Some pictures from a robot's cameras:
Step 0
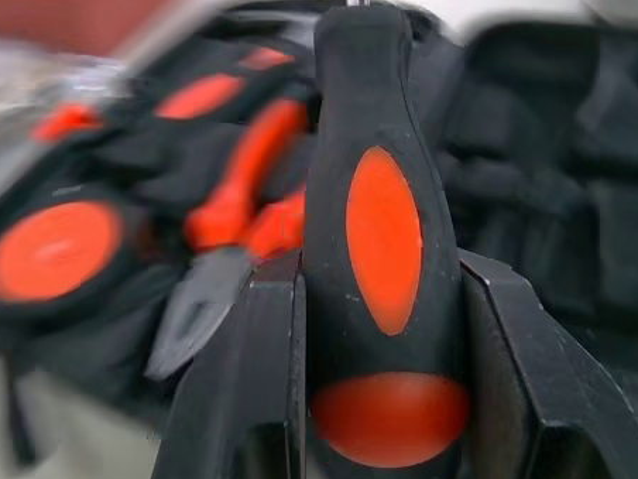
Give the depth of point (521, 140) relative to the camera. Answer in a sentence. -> The distance between the camera and point (521, 140) comes out to 21.6 centimeters.
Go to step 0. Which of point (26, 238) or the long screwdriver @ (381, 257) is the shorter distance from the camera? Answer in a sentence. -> Of point (26, 238) and the long screwdriver @ (381, 257), the one in front from the camera's view is the long screwdriver @ (381, 257).
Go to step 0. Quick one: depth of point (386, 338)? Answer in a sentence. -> Point (386, 338) lies at roughly 7.2 centimeters from the camera.
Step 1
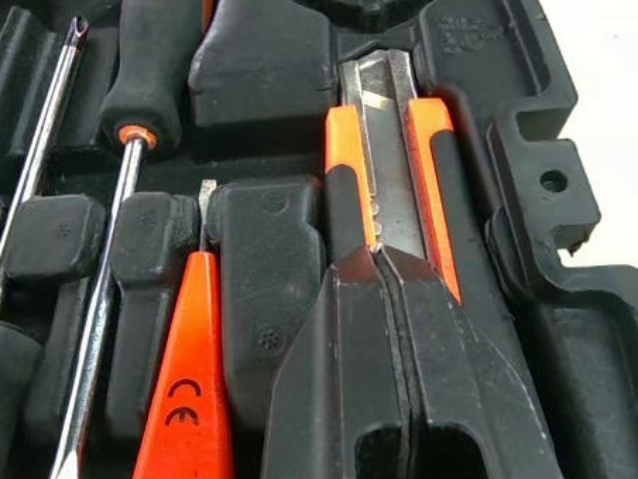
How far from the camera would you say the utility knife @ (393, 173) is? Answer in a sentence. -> The utility knife @ (393, 173) is at a depth of 11.6 centimeters.
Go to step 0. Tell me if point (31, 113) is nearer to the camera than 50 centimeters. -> yes
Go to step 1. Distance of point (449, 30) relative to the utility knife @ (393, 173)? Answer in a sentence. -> The 3D distance between the utility knife @ (393, 173) and point (449, 30) comes to 4.4 centimeters.
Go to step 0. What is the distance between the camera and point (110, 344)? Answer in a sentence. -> In camera coordinates, point (110, 344) has a depth of 16.8 centimeters.
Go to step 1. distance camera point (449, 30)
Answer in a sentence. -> Point (449, 30) has a depth from the camera of 13.4 centimeters.
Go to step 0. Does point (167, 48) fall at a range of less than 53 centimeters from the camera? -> yes
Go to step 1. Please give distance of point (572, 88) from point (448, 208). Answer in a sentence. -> The vector from point (572, 88) to point (448, 208) has a length of 3.7 centimeters.
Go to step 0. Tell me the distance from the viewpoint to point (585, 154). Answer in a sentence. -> Point (585, 154) lies at roughly 20.4 centimeters from the camera.
